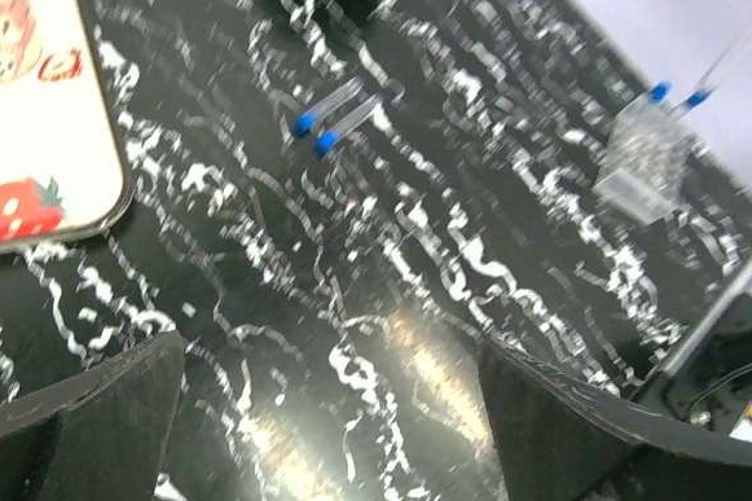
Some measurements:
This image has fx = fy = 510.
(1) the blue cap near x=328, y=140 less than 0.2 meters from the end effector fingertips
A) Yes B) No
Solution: B
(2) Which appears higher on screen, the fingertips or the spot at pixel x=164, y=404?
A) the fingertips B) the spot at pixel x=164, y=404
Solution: A
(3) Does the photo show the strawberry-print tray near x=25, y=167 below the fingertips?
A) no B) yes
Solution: A
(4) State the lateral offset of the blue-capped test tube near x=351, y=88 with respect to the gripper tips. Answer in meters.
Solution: 0.011 meters right.
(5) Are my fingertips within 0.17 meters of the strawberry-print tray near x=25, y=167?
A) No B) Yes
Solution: A
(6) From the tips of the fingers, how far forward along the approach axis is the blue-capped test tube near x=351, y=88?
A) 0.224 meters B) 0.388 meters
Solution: B
